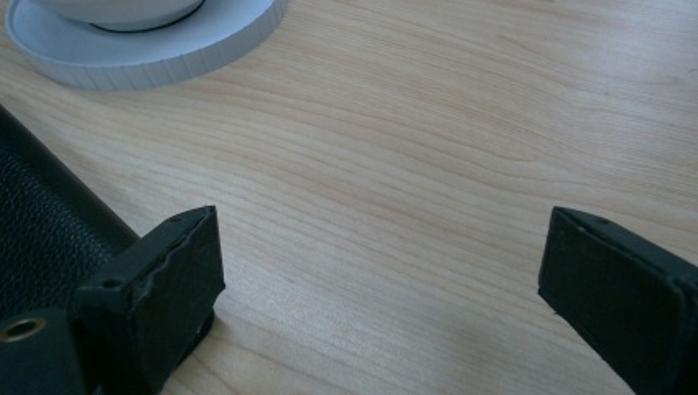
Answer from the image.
What's the distance from my viewpoint to the point at column 679, row 326? Give it in cm. Just the number. 5.9
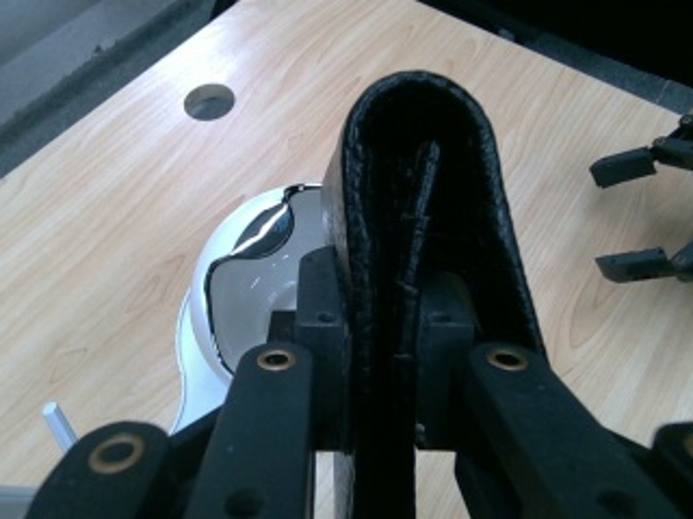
What's the distance from my viewpoint to the point at column 637, row 245? Give it in cm. Just the number. 38.4
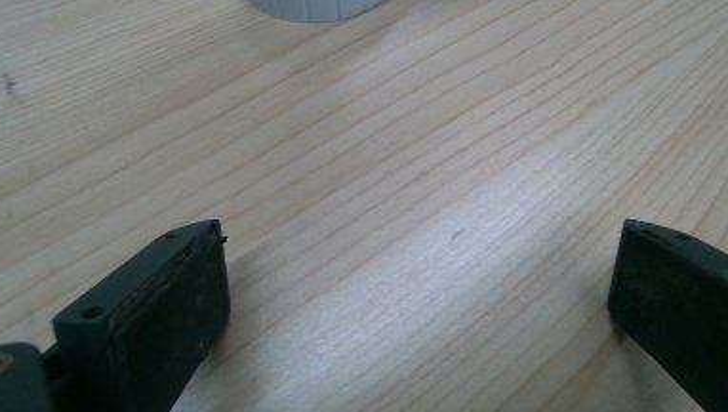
What's the distance from my viewpoint to the point at column 696, row 313? Give it in cm. Just the number. 6.5
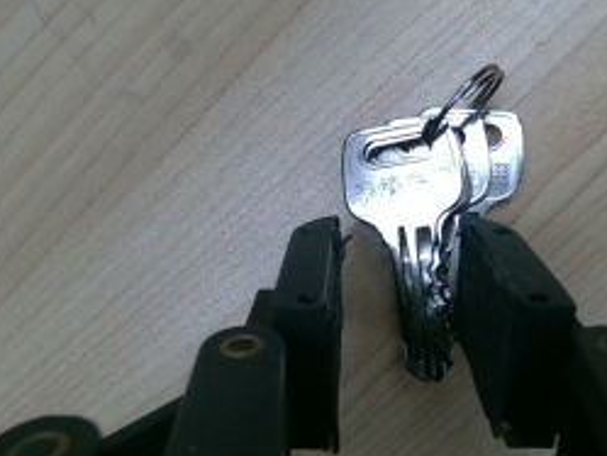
What's the distance from my viewpoint to the point at column 440, row 235? Give it in cm. Just the number. 9.2
